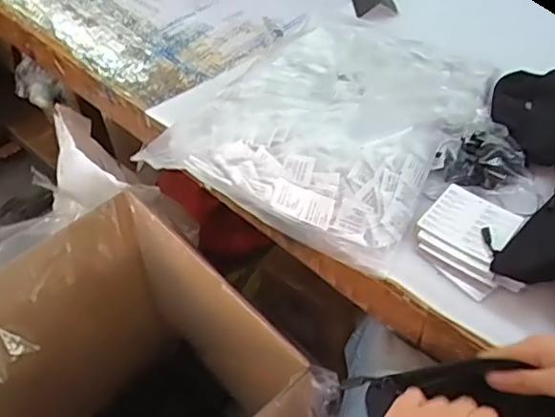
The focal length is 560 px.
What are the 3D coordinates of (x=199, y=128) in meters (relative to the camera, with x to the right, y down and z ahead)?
(-0.112, -0.114, 0.808)

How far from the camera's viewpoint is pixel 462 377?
1.459 feet

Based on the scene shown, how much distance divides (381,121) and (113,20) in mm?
588

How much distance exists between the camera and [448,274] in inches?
26.78

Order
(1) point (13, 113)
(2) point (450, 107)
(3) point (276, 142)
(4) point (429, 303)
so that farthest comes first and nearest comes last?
1. (1) point (13, 113)
2. (2) point (450, 107)
3. (3) point (276, 142)
4. (4) point (429, 303)

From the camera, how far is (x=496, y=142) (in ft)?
2.58

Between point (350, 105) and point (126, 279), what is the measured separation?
55.5 cm

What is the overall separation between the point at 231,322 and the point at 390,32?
0.57m

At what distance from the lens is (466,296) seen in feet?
2.16

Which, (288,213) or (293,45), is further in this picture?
(293,45)

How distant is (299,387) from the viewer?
77.9cm

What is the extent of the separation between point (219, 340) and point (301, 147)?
0.43 meters

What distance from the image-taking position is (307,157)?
729 mm

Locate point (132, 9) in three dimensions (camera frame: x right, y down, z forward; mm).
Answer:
(-282, -387, 1095)

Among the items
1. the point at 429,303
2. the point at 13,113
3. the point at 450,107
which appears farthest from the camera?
the point at 13,113

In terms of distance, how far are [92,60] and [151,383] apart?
0.67 m

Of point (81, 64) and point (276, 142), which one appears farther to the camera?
point (81, 64)

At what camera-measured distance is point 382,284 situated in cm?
69.1

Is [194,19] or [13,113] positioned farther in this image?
[13,113]

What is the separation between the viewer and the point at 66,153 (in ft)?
3.65

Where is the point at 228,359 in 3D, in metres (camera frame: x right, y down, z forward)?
(-0.087, 0.270, 1.011)

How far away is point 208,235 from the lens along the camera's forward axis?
4.232 feet

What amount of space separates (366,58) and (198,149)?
12.57 inches
